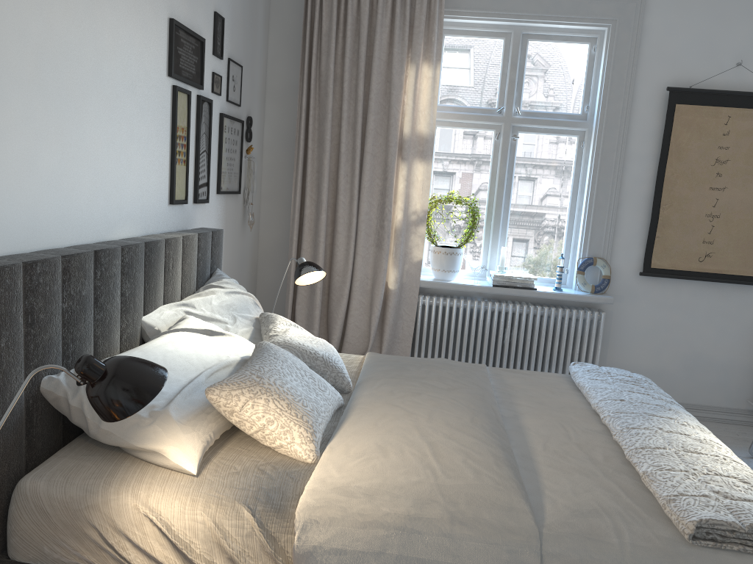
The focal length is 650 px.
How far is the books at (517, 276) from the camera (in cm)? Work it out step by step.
Edge pixels: (491, 274), (537, 277)
Real span: about 29.2 cm
Span in the image = sqrt((537 - 491)^2 + (277 - 274)^2) = 46 px
Distance = focal length * real span / span in the image = 650 * 29.2 / 46 = 412.6 cm
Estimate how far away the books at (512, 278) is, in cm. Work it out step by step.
Edge pixels: (492, 277), (537, 279)
Real span: about 28.6 cm
Span in the image = sqrt((537 - 492)^2 + (279 - 277)^2) = 45 px
Distance = focal length * real span / span in the image = 650 * 28.6 / 45 = 413.1 cm
